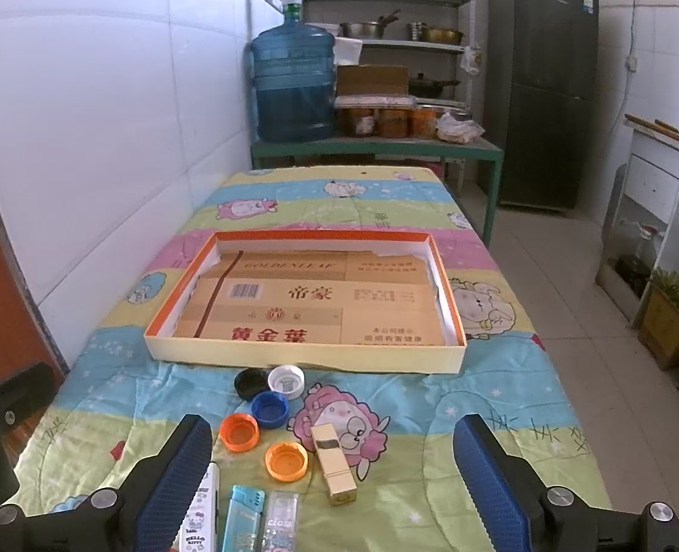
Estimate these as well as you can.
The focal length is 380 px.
Query: What's the range from the camera to the surface at x=295, y=413 (centimetres)? Reply in plain English.
Result: Seen from the camera, the surface at x=295, y=413 lies at a depth of 29.3 cm.
Query: What's the range from the camera to the surface at x=415, y=8 (centimetres)? Reply in plain English.
Result: Seen from the camera, the surface at x=415, y=8 lies at a depth of 196.4 cm.
Query: What's the range from the camera to the surface at x=122, y=418 (centimetres)? Reply in plain English.
Result: Seen from the camera, the surface at x=122, y=418 lies at a depth of 27.9 cm.
Query: What's the range from the camera to the surface at x=428, y=1 (centimetres)? Reply in plain English.
Result: Seen from the camera, the surface at x=428, y=1 lies at a depth of 187.6 cm.
Query: What's the range from the camera to the surface at x=530, y=423 (centimetres)? Reply in plain English.
Result: Seen from the camera, the surface at x=530, y=423 lies at a depth of 27.3 cm.
Query: What's the range from the camera to the surface at x=148, y=182 (centimetres)? Reply in plain English.
Result: Seen from the camera, the surface at x=148, y=182 lies at a depth of 53.3 cm.
Query: I need to know: is the surface at x=218, y=456 over 40 cm from the camera? Return a boolean.
Result: false
